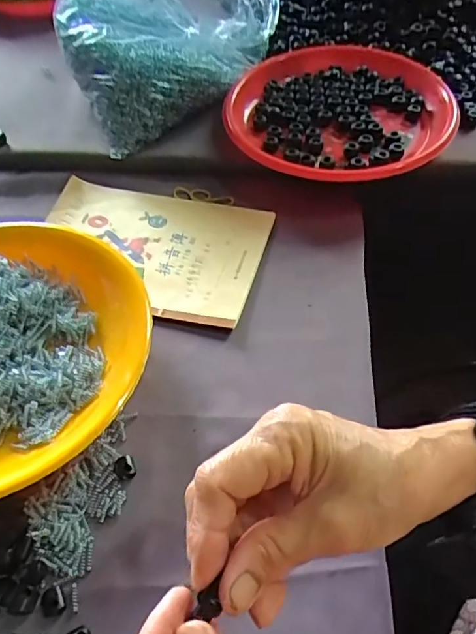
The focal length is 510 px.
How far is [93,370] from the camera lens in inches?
14.96

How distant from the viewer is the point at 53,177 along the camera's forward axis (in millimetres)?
545

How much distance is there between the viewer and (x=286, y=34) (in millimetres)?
663

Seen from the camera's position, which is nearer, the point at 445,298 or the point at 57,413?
the point at 57,413

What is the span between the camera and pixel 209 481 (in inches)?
7.50

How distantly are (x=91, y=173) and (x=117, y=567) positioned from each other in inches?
15.72

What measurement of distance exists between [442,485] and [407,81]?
1.639 ft

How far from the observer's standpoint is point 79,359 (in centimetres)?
38.6

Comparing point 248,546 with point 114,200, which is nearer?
point 248,546

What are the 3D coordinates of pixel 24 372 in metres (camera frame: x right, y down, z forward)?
(-0.154, 0.041, 0.374)

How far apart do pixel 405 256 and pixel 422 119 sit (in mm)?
165

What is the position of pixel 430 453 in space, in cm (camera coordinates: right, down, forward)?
(8.1, 5.7, 20.7)

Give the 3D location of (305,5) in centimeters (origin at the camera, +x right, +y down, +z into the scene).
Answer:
(9.0, -40.4, 70.9)

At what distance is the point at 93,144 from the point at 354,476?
48.3cm

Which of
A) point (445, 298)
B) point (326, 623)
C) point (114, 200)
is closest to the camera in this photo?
point (326, 623)

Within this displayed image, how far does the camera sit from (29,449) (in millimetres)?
342

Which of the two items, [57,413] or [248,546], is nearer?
[248,546]

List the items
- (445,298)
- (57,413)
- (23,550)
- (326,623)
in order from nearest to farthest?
(326,623)
(23,550)
(57,413)
(445,298)

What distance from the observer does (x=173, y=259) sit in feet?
1.55

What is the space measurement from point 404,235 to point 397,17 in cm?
25.9

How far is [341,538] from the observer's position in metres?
0.19

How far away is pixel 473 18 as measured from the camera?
0.67m

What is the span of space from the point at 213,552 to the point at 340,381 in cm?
21.8
